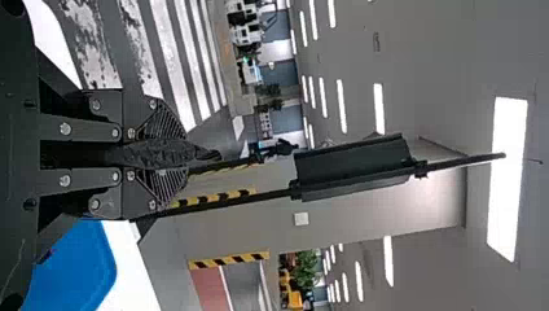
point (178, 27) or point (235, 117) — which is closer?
point (178, 27)

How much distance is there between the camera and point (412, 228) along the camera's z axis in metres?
2.643

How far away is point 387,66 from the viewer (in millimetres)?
3848

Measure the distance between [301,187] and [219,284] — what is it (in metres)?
2.062

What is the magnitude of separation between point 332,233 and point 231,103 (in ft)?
16.746

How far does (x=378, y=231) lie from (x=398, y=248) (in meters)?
2.259

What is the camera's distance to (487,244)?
2.377 metres

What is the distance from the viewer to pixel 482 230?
7.907ft

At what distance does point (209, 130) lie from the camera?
446.8 cm

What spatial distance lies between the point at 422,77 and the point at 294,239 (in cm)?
218.2

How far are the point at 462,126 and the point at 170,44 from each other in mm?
3179

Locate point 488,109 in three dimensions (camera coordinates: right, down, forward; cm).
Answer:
(163.5, -34.4, 212.1)

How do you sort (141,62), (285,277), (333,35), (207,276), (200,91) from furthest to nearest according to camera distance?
(285,277) > (333,35) > (200,91) > (207,276) > (141,62)

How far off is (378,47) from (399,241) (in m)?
3.003

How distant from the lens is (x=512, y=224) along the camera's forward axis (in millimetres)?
2044

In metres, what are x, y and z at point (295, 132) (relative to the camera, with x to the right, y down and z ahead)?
(0.974, -1.004, 13.027)

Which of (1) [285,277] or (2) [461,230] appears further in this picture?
(1) [285,277]

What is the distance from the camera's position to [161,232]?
90.38 inches

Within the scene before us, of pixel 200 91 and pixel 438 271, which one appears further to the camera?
pixel 200 91

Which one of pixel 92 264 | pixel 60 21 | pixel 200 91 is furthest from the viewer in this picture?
pixel 200 91

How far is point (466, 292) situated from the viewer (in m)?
2.800

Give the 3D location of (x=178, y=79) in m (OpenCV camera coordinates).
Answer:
(-1.164, -0.900, 3.362)

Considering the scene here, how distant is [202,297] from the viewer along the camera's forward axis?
10.013 feet
